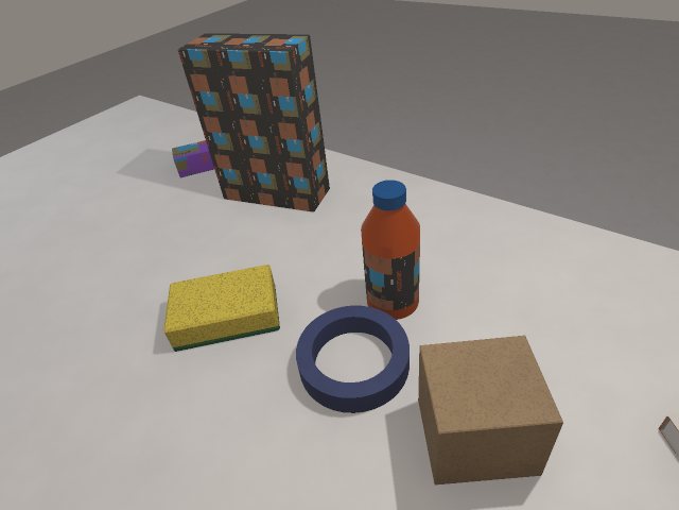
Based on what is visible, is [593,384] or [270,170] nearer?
[593,384]

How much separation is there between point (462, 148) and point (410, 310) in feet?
7.177

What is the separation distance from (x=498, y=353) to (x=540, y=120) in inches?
104.16

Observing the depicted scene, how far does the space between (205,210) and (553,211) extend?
5.740 ft

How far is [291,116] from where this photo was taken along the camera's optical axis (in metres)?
0.562

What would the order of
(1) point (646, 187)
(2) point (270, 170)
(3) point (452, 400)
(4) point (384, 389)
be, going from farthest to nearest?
1. (1) point (646, 187)
2. (2) point (270, 170)
3. (4) point (384, 389)
4. (3) point (452, 400)

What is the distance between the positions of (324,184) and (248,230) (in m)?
0.125

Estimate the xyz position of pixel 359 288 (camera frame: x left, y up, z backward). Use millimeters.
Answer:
(-22, -38, -531)

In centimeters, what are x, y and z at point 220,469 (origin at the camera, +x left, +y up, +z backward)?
(9.9, -17.7, -38.8)

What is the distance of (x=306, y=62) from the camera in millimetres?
553

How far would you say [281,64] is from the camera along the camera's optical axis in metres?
0.522

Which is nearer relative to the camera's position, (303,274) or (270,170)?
(303,274)

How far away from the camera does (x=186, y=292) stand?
50.4 cm

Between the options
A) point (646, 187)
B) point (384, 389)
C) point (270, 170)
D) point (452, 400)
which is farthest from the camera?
point (646, 187)

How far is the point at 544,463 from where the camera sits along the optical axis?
0.346 meters

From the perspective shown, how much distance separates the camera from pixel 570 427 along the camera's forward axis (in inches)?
15.20

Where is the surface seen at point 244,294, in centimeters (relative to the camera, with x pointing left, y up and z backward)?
(10.0, -4.2, -49.3)

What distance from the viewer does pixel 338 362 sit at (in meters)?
0.457

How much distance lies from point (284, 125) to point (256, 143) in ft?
0.181

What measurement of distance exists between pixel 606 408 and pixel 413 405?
0.528 ft

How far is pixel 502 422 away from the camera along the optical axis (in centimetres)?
31.2

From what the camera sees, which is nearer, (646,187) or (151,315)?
(151,315)

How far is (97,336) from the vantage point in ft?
1.688
